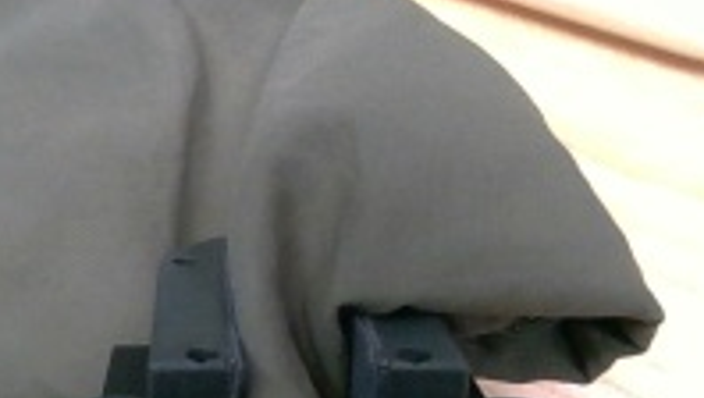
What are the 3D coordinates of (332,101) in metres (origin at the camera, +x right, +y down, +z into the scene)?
(-0.003, -0.012, 0.095)

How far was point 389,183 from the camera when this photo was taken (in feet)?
0.300

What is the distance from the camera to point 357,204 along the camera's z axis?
0.091 metres

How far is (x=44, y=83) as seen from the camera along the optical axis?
0.150 metres

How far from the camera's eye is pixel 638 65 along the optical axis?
0.178 meters

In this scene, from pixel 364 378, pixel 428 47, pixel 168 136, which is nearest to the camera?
pixel 364 378

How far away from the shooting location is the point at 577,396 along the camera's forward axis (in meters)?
0.128

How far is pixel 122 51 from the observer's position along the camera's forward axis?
14.8 centimetres

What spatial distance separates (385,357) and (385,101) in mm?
34

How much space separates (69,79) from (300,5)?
0.048 m

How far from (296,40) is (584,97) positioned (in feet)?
0.259

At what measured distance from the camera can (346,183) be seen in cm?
9.1

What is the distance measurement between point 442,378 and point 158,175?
70 millimetres

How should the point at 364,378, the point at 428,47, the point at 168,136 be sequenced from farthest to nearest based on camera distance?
the point at 168,136 → the point at 428,47 → the point at 364,378

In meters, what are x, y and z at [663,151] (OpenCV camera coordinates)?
(0.059, -0.009, 0.166)

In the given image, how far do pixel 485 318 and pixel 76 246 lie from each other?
6.8 centimetres

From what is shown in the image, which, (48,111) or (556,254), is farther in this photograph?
(48,111)

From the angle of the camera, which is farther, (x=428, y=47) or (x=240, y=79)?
(x=240, y=79)

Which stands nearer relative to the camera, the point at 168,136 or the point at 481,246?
the point at 481,246

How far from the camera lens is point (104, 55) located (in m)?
0.149

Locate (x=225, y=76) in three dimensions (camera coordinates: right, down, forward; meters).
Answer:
(-0.023, -0.022, 0.141)

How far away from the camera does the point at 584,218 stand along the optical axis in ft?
0.308

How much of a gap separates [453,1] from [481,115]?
0.314 ft
